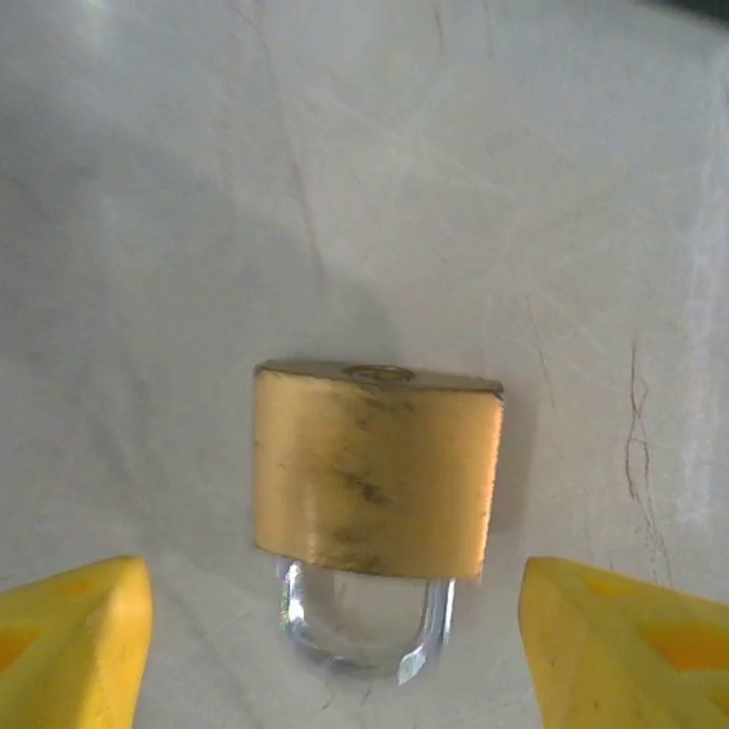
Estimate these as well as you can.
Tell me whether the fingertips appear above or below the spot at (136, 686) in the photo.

The fingertips appear above the spot at (136, 686) in the photo.

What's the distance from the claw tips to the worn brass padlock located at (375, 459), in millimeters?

Close to 26 mm.

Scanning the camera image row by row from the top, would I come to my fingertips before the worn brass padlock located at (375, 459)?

No.

